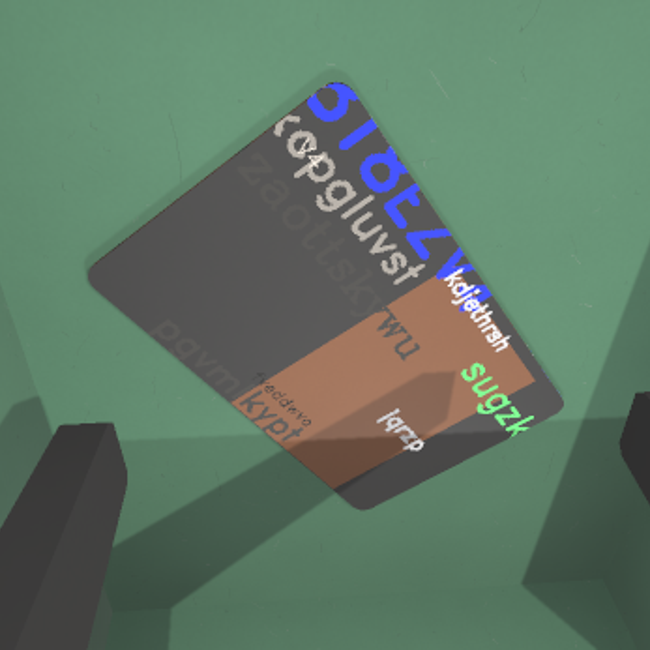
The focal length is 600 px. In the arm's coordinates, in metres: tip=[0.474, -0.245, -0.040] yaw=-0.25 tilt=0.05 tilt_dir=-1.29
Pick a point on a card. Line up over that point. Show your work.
Card: at (332, 306)
Where the gripper would land: (353, 322)
Gap right in the picture ≈ -0.004 m
Gap up in the picture ≈ 0.004 m
Picture right, in the arm's axes = (cos(yaw), sin(yaw)) = (cos(-0.25), sin(-0.25)) = (0.969, -0.247)
Picture up, in the arm's axes = (-sin(yaw), cos(yaw)) = (0.247, 0.969)
Move = gap right × picture right + gap up × picture up = -0.004 × (0.969, -0.247) + 0.004 × (0.247, 0.969) = (-0.003, 0.005) m
New position = tip + move = (0.474, -0.245) + (-0.003, 0.005) = (0.471, -0.240) m
Distance to move = √((-0.003)² + 0.005²) = 0.006 m
Lined up before moving (within 0.02 m)? 0.006 < 0.02, so yes
